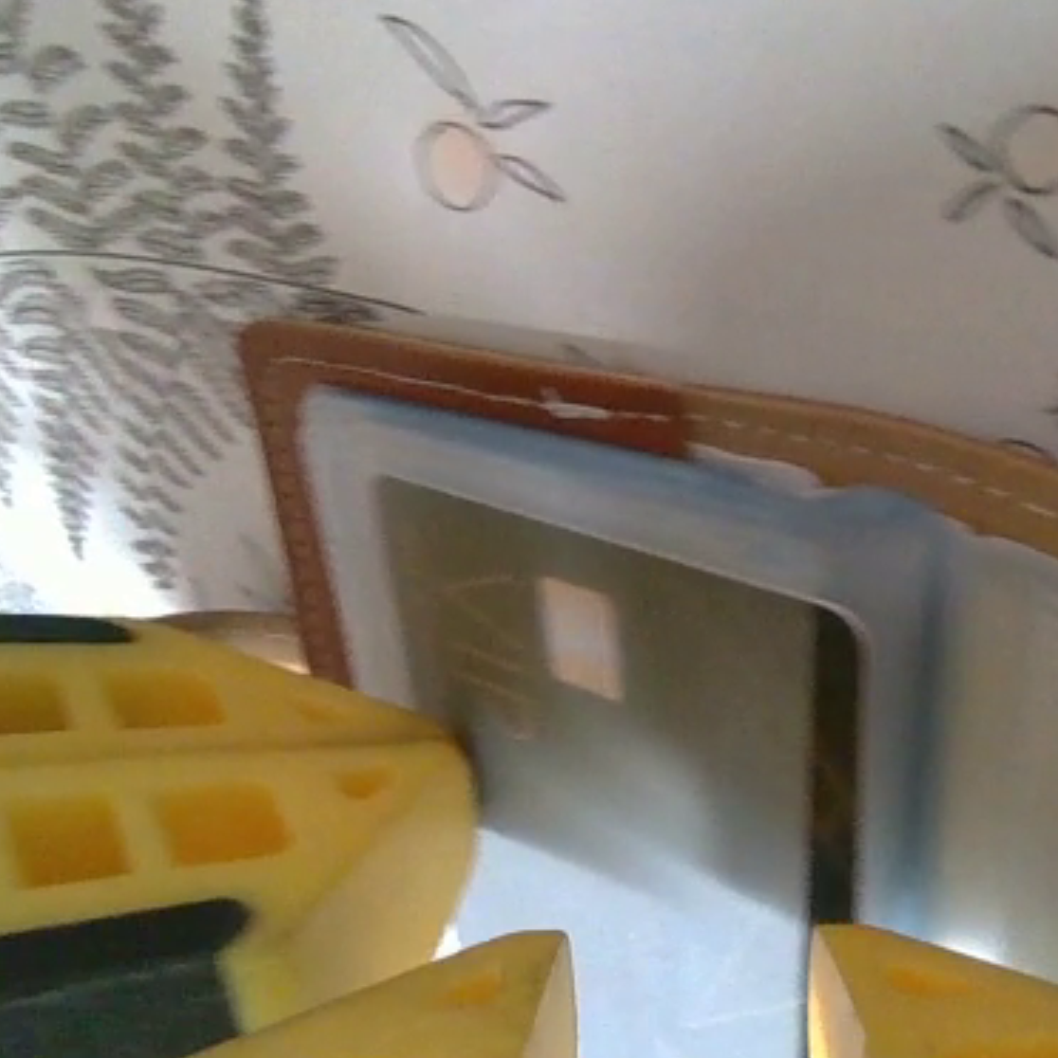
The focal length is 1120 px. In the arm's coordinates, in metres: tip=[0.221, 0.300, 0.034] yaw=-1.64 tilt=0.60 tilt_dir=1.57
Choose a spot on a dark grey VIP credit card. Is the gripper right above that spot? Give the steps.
Dark grey VIP credit card: at (655, 712)
Going straight down, the gripper lands at: (745, 914)
Offset right in the picture ≈ -0.009 m
Offset up in the picture ≈ 0.018 m
Picture right, in the arm's axes = (cos(yaw), sin(yaw)) = (cos(-1.64), sin(-1.64)) = (-0.069, -0.998)
Picture up, in the arm's axes = (-sin(yaw), cos(yaw)) = (0.998, -0.069)
Move = offset right × picture right + offset up × picture up = -0.009 × (-0.069, -0.998) + 0.018 × (0.998, -0.069) = (0.019, 0.008) m
Goal = tip + move = (0.221, 0.300) + (0.019, 0.008) = (0.240, 0.308) m
Length of the move = √(0.019² + 0.008²) = 0.021 m
Lined up (within 0.02 m)? 0.021 ≥ 0.02, so no
